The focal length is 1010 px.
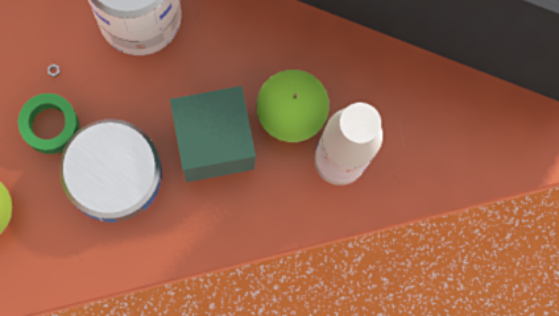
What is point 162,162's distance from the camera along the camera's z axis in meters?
0.880

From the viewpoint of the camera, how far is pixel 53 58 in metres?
0.893

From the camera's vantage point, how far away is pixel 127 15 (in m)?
0.792

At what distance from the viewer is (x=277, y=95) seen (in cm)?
84.0

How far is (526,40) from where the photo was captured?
80.7 centimetres

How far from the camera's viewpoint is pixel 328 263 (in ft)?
5.594
